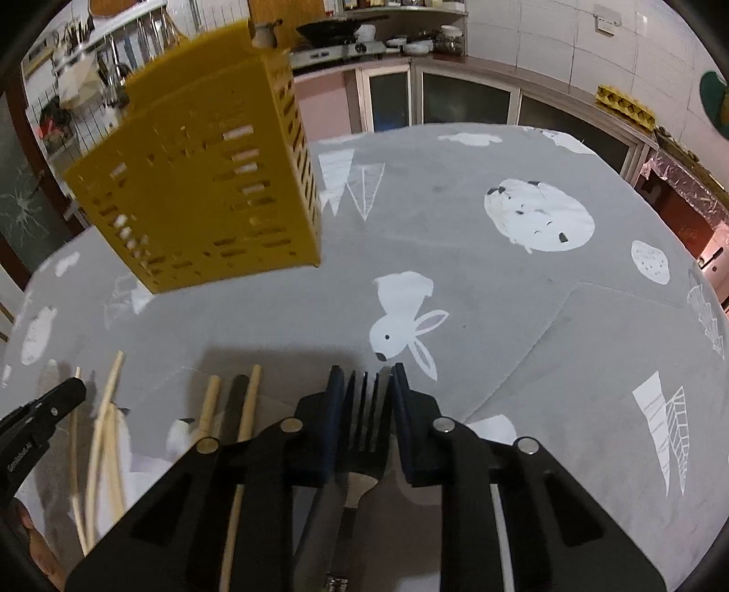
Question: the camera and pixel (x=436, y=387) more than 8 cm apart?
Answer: yes

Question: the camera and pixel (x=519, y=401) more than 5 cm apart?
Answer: yes

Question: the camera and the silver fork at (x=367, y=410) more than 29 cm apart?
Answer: no

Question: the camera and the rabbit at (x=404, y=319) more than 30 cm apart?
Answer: no

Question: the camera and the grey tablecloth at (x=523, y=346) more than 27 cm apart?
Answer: no

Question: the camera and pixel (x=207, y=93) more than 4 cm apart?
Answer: yes

